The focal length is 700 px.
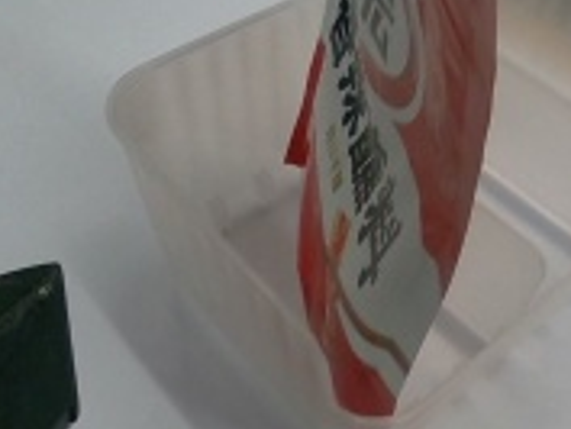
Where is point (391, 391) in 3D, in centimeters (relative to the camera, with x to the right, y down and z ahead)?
(3.0, 4.9, 19.0)

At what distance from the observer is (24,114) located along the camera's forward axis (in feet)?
1.232

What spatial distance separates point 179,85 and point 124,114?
27 mm

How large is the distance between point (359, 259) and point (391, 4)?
0.227 feet

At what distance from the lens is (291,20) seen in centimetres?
28.2

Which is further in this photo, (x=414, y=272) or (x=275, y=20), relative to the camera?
(x=275, y=20)

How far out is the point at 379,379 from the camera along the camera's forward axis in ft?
0.638

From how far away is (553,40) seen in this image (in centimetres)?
34.9

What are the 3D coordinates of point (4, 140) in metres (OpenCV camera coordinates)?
(-0.139, -0.037, 0.363)

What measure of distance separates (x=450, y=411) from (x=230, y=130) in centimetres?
14.2

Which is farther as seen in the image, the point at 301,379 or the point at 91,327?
the point at 91,327

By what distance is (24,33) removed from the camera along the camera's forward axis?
1.385 feet

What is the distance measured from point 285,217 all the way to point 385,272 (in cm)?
15.6

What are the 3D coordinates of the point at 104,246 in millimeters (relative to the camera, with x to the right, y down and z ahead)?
(-79, 15, 317)

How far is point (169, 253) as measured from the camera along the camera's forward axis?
284mm

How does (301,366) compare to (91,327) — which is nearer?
(301,366)

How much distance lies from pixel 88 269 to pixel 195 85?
0.098 metres

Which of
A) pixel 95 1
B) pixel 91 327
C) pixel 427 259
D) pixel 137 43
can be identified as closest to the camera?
pixel 427 259

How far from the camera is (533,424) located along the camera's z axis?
0.257m

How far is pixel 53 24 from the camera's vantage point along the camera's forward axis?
0.429 metres

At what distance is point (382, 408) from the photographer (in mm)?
204

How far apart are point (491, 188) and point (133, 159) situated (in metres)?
0.182

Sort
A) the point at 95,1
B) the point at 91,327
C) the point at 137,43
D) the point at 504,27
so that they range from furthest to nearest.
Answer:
the point at 95,1, the point at 137,43, the point at 504,27, the point at 91,327
